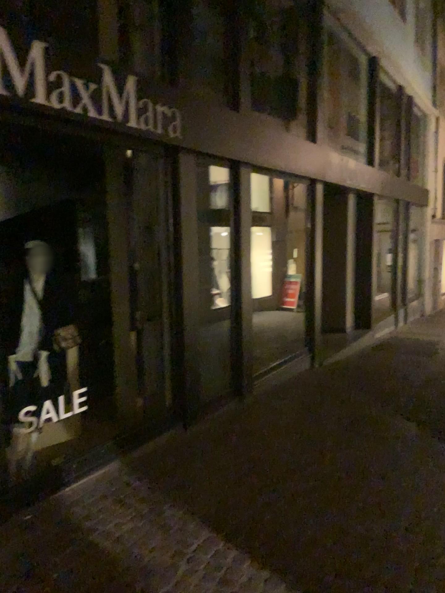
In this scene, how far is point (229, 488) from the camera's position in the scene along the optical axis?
3371 millimetres

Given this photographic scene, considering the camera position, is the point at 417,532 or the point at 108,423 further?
the point at 108,423

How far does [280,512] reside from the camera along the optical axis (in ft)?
10.0

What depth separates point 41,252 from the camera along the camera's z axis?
3889 mm

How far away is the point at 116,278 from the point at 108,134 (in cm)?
154

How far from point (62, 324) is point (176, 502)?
1691 mm

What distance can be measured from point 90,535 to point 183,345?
1885 millimetres

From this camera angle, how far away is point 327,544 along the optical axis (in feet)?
8.95

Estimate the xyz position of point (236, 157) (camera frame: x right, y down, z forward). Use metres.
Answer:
(0.14, -1.27, 4.77)

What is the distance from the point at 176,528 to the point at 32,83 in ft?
8.84

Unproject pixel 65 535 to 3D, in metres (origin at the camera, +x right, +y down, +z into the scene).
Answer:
(-0.88, 1.37, 2.78)

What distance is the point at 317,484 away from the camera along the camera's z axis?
3.44 meters

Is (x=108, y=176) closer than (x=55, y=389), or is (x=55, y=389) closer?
(x=55, y=389)

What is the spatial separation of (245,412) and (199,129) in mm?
2720

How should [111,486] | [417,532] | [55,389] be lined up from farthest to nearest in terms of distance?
1. [55,389]
2. [111,486]
3. [417,532]

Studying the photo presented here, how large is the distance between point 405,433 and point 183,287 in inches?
95.0

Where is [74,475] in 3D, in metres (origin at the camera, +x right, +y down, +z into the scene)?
(-1.02, 1.28, 3.44)

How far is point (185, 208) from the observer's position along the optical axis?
4293mm

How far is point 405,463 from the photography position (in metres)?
3.84

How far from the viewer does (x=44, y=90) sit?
9.51 feet

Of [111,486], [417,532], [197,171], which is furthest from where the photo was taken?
[197,171]

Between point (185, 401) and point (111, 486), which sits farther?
point (185, 401)

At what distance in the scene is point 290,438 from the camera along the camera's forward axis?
14.1 ft
